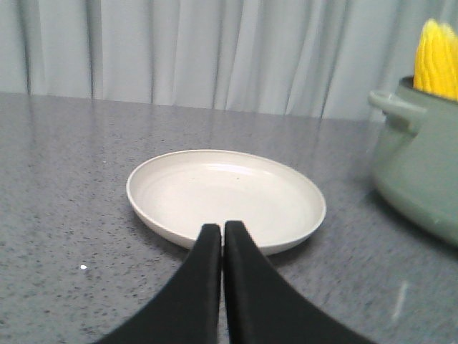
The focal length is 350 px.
Find the depth of the cream plate. Report lengths in cm.
38.2 cm
the pot less than 15 cm from the end effector fingertips
Answer yes or no.
no
teleop check: sideways distance from claw to the cream plate, in cm?
left by 3.9 cm
